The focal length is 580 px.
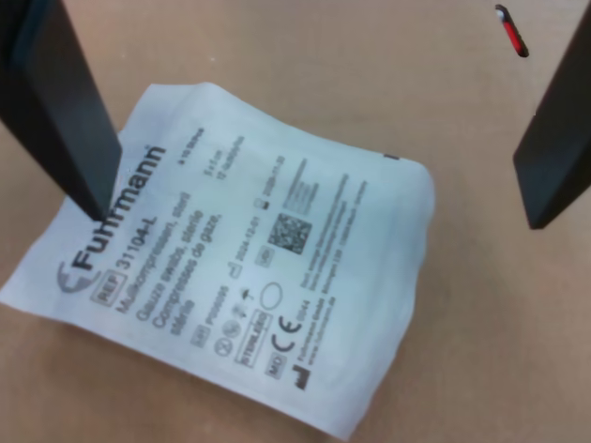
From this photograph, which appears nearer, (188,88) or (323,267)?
(323,267)

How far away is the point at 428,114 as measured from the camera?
19.5 cm

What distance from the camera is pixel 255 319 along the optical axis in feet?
0.391

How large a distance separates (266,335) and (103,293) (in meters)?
0.035

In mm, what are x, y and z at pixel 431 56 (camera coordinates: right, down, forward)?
(49, -59, 209)

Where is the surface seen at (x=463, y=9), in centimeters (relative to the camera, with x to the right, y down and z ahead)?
(6.5, -8.1, 22.4)

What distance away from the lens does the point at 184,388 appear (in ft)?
0.455

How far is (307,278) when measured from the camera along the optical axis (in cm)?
12.4

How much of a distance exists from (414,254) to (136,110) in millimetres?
78

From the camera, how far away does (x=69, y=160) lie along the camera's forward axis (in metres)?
0.098

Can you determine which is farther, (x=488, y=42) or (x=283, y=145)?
(x=488, y=42)

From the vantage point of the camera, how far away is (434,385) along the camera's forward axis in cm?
14.9

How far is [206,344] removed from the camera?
117 mm

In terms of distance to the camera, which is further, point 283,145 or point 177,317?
point 283,145

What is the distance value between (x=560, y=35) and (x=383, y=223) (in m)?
0.143

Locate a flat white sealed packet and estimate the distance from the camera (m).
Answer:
[249, 267], 0.124 m

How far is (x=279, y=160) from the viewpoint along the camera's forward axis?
13.7 centimetres

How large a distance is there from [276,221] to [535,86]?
0.130 metres
